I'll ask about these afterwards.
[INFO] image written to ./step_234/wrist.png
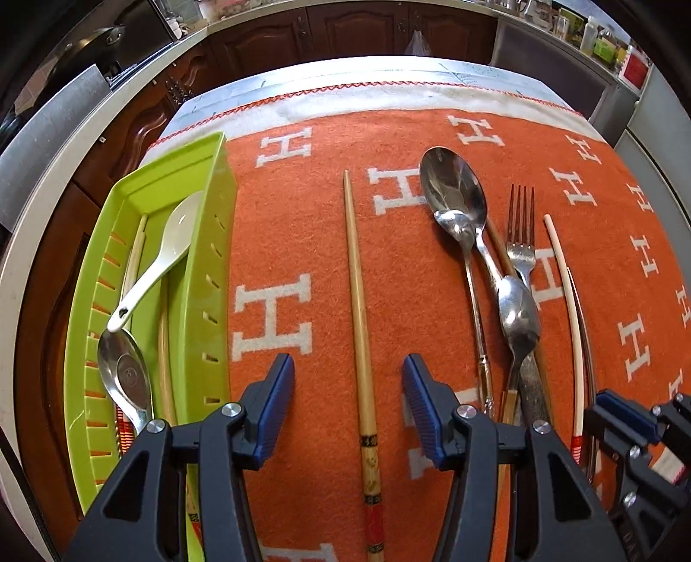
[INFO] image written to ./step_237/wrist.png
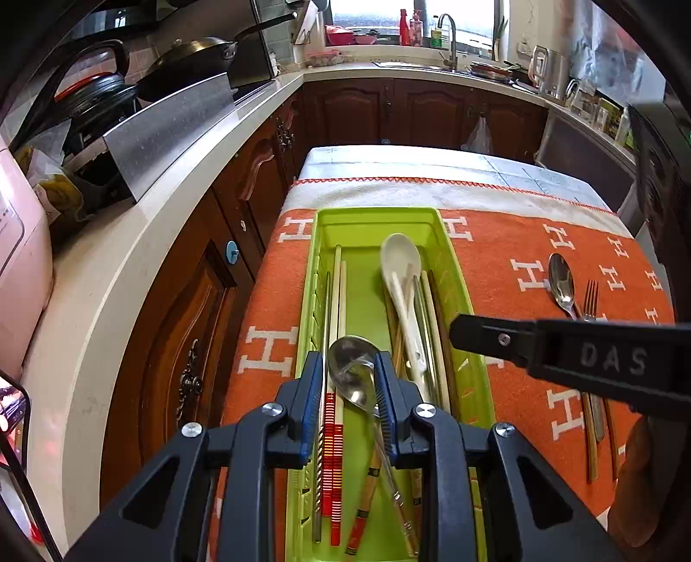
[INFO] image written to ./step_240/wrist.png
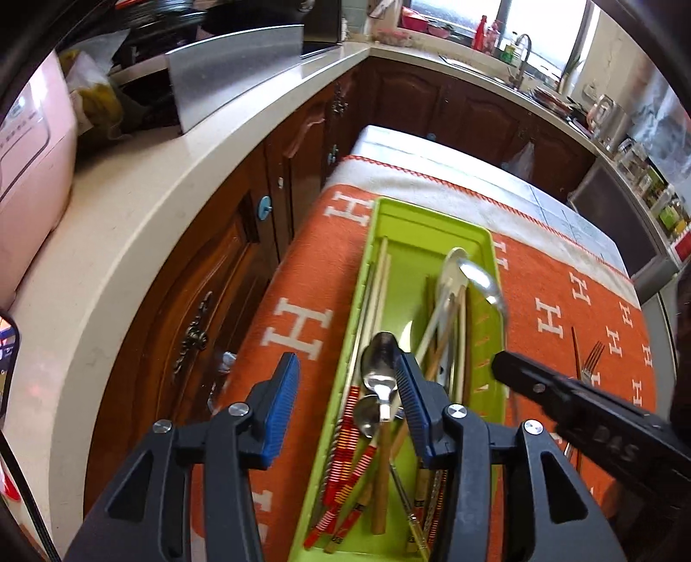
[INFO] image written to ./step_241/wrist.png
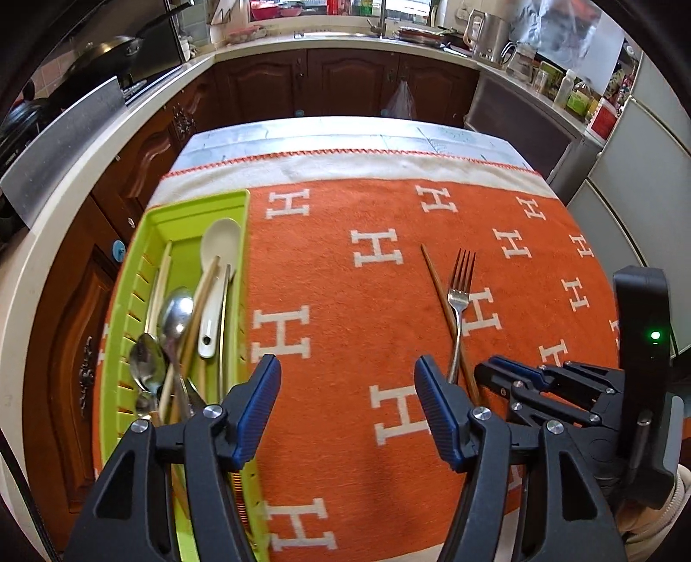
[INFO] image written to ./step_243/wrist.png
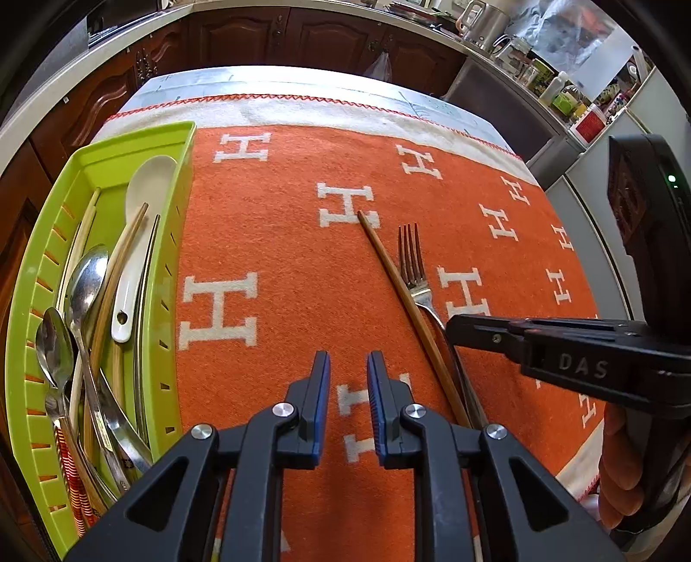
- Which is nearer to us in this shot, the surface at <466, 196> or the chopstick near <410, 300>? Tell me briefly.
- The chopstick near <410, 300>, I think.
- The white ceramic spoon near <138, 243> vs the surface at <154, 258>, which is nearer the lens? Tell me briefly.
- The closer one is the surface at <154, 258>.
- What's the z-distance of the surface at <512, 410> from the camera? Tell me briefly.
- About 16.2 cm.
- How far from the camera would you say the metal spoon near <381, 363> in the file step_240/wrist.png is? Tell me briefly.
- 17.4 cm or so.
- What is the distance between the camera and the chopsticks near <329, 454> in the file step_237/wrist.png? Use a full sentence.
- The chopsticks near <329, 454> in the file step_237/wrist.png sits about 15.3 cm away.
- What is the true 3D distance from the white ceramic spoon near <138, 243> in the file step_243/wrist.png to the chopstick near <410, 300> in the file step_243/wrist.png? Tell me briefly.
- It's about 17.9 cm.
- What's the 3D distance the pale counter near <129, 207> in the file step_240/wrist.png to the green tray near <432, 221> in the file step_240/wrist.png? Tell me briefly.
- Approximately 25.6 cm.
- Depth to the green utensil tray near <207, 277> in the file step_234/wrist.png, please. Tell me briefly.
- About 12.4 cm from the camera.
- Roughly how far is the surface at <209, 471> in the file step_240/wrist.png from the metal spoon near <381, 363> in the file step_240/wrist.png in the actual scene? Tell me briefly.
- Straight line: 13.8 cm.
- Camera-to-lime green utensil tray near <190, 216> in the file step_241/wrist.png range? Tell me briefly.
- 22.6 cm from the camera.
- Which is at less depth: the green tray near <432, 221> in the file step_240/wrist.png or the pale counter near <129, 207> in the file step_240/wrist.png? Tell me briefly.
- The closer one is the pale counter.
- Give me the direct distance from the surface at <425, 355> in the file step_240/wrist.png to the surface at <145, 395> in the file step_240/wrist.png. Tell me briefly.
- Just about 25.0 cm.
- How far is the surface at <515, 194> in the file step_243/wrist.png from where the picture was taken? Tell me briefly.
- Close to 29.4 cm.
